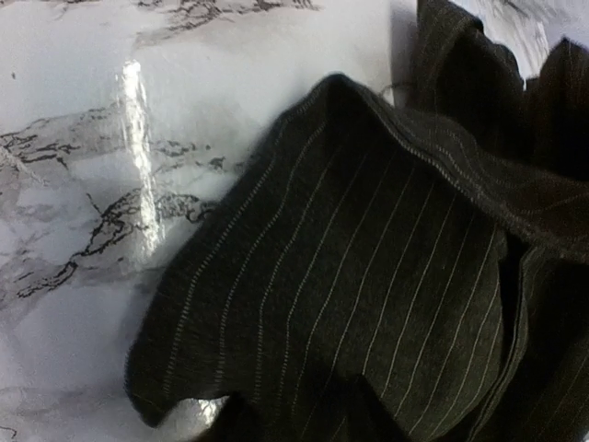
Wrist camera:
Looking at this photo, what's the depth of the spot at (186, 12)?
7.8 cm

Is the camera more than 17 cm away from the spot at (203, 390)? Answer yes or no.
no

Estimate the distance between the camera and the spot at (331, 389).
10.0 cm

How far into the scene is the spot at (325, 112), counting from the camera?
10.5 cm

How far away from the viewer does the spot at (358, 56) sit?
11.8 cm

